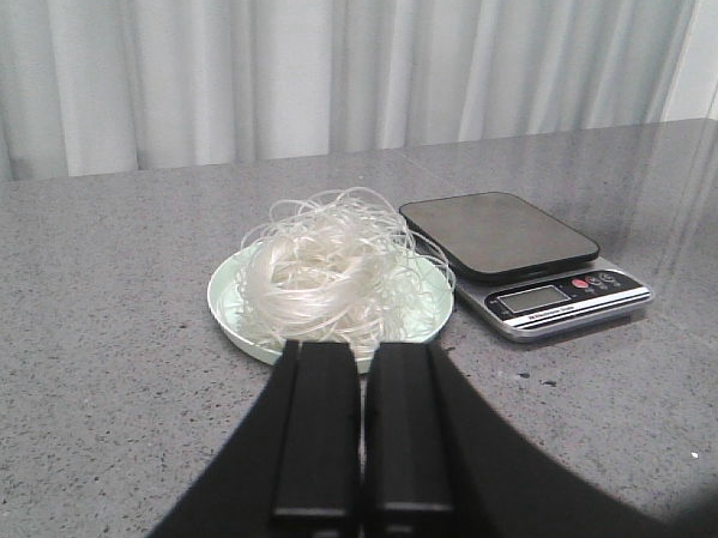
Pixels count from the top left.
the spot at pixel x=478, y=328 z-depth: 436 mm
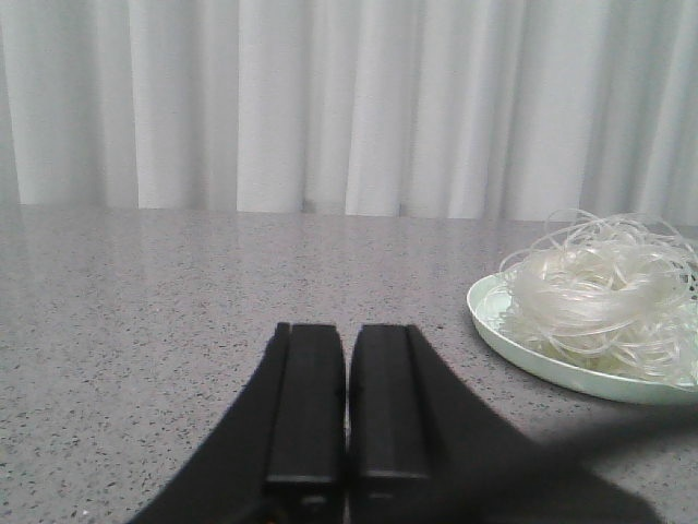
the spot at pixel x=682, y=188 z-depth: 760 mm
